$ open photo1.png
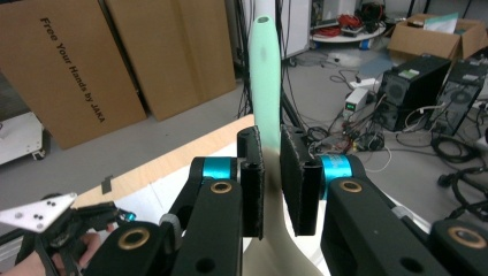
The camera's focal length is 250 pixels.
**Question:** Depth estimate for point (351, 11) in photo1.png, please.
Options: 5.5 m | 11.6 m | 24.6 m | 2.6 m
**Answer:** 2.6 m

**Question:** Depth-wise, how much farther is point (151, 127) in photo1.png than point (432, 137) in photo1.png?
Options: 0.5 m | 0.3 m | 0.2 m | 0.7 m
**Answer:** 0.5 m

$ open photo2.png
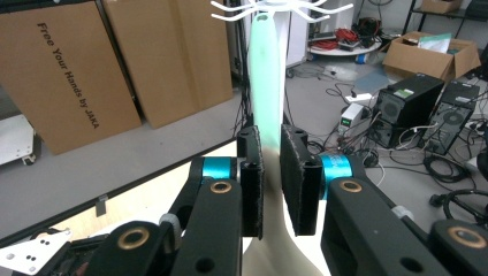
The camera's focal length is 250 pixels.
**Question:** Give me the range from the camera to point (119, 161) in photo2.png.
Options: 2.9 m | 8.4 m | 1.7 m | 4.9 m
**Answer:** 1.7 m

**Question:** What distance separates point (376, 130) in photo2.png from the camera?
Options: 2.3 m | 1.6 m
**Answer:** 1.6 m

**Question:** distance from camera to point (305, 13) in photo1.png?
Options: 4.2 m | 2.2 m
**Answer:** 2.2 m

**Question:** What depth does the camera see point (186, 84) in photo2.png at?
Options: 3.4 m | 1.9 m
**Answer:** 1.9 m

